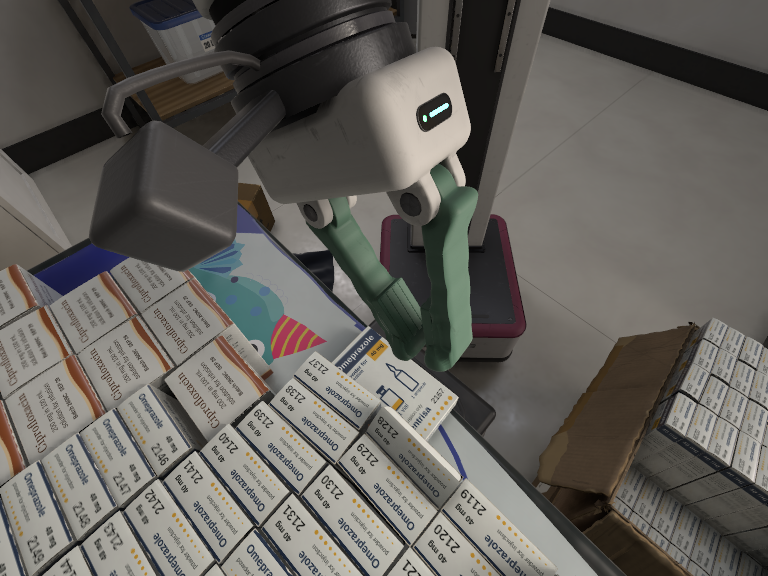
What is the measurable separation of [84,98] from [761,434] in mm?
2502

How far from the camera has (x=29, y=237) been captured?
1062 mm

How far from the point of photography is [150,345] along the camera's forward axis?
29.6 centimetres

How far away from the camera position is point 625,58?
2063mm

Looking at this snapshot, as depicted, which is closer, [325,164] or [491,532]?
[325,164]

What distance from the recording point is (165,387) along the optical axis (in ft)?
0.959

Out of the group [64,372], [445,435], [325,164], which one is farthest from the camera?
[445,435]

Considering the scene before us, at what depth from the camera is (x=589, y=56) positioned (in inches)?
83.57

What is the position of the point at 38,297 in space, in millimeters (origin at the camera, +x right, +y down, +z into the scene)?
(-316, 9, 336)

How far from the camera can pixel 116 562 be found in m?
0.213

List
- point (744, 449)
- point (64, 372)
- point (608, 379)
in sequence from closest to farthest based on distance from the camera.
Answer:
point (64, 372), point (744, 449), point (608, 379)

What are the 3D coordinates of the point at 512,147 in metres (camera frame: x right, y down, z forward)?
(0.593, -0.649, 1.695)

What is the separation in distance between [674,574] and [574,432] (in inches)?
7.83

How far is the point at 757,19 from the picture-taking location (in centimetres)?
163.0

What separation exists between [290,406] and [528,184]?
1.553 m

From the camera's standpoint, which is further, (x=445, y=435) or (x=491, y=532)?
(x=445, y=435)

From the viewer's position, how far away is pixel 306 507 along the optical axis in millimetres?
232

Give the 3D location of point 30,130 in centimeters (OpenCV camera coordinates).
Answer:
(-158.9, -70.8, 165.1)

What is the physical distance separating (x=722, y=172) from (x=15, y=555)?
7.255ft

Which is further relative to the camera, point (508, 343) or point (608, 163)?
point (608, 163)

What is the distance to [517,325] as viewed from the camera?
92.7cm

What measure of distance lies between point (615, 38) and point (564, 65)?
0.298 metres

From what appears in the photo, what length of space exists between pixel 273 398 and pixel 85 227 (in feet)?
5.715
